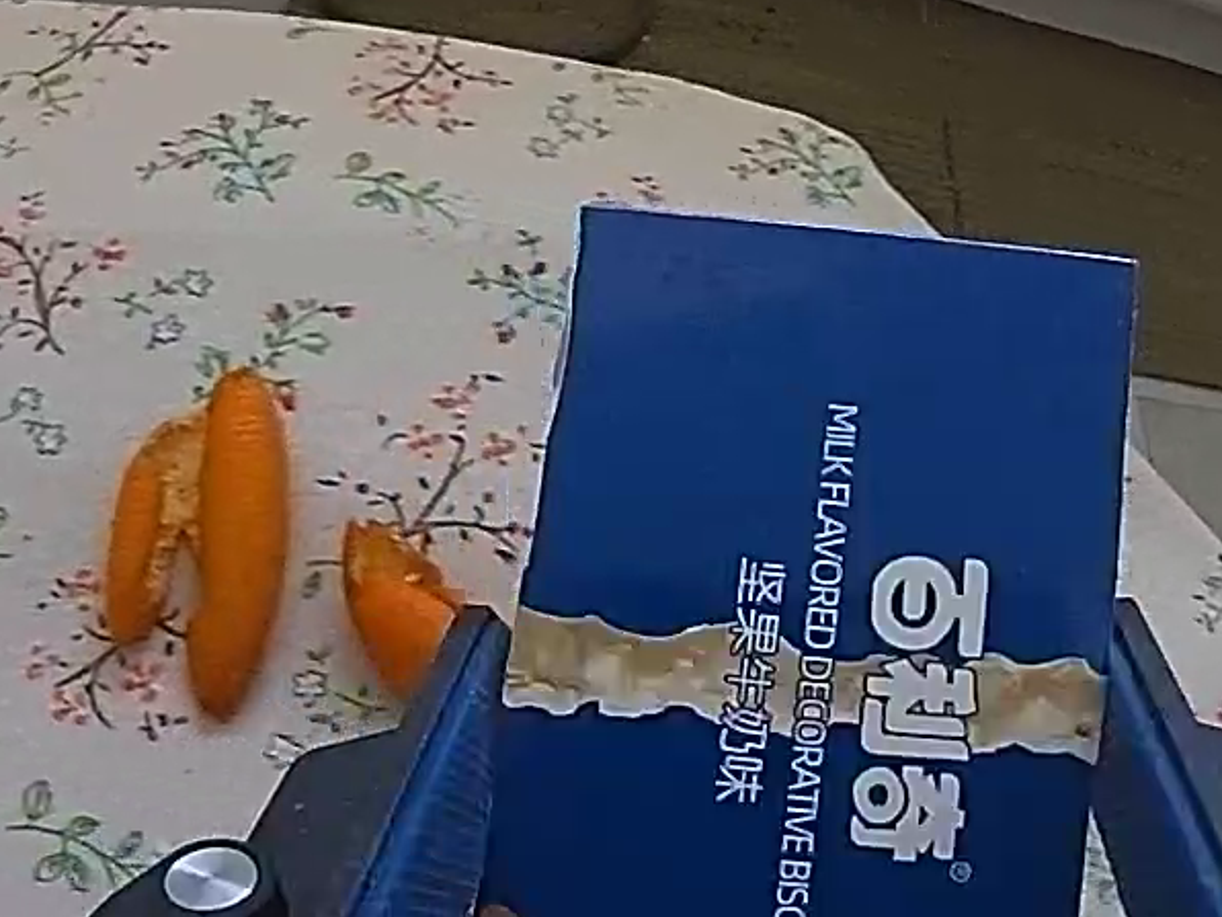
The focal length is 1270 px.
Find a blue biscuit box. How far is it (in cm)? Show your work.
Location: (798, 729)
Edges: (504, 693), (1092, 764)
Apparent size = sqrt((1092 - 504)^2 + (764 - 693)^2) = 592 px
Physical size: about 5.2 cm
Distance from the camera = focal length * physical size / apparent size = 1270 * 5.2 / 592 = 11.2 cm
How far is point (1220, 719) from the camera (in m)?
0.35
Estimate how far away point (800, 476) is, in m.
0.11
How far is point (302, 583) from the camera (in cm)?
29.5
